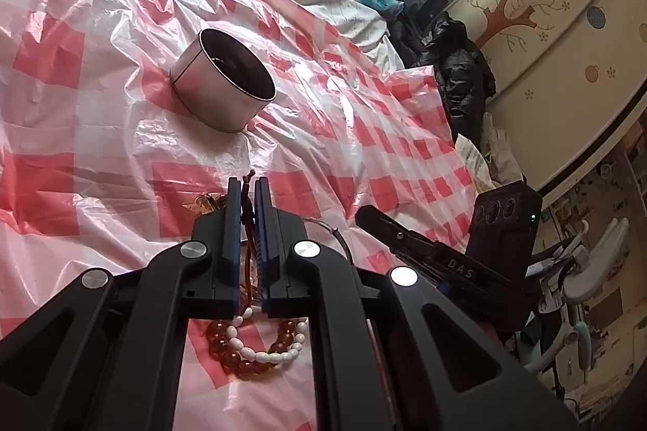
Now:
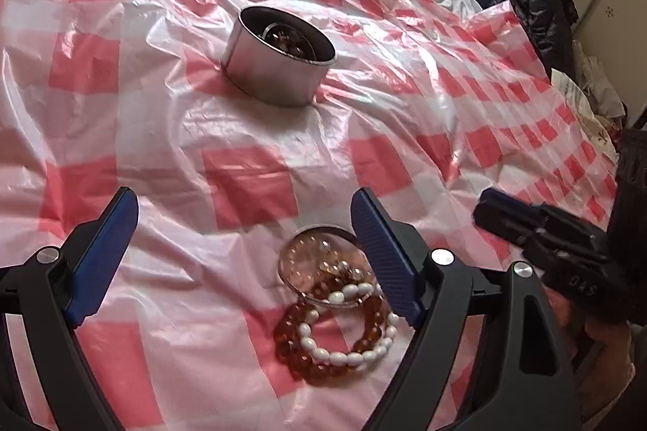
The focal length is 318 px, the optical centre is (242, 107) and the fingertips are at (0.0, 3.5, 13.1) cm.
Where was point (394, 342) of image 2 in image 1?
[303, 347]
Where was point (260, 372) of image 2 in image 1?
[199, 366]
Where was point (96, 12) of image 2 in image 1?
out of view
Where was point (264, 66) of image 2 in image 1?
[212, 89]
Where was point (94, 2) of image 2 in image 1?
out of view
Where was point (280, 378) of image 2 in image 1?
[215, 372]
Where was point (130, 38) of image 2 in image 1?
[95, 33]
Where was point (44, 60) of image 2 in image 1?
[14, 38]
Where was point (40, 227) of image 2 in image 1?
out of view
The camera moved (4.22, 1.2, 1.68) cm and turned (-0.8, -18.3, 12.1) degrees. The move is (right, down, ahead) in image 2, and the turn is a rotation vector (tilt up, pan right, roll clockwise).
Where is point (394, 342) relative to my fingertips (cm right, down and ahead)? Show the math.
In image 1: (303, 347)
Lens distortion: too large to triangulate
Depth by eye ~ 14.1 cm
Right of the camera ~ 9.6 cm
Down from the camera ~ 14.7 cm
From the fingertips = (right, down, depth) - fingertips = (9.6, 14.7, 14.1) - (0.0, 3.5, 13.1) = (9.6, 11.2, 1.0) cm
Between the fingers? no
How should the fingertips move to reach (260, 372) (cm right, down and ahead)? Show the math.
In image 1: (199, 366)
Lens distortion: large, but it has little effect on this depth
With the camera's turn undone = (199, 366) rotated by (0.8, 18.3, -12.1) degrees = (357, 360)
Disparity in x = 357 - 260 = 97 px
Pixels from centre = 357 - 242 = 115 px
Depth = (focal length * move right - pixels from centre * move ahead) / disparity = (318 * 4.22 - 115 * 1.68) / 97 = (1341.96 - 193.2) / 97 = 1148.76 / 97 = 11.8 cm
Right of the camera ~ 0.9 cm
Down from the camera ~ 13.3 cm
From the fingertips = (right, down, depth) - fingertips = (0.9, 13.3, 11.8) - (0.0, 3.5, 13.1) = (0.9, 9.8, -1.3) cm
Between the fingers? no
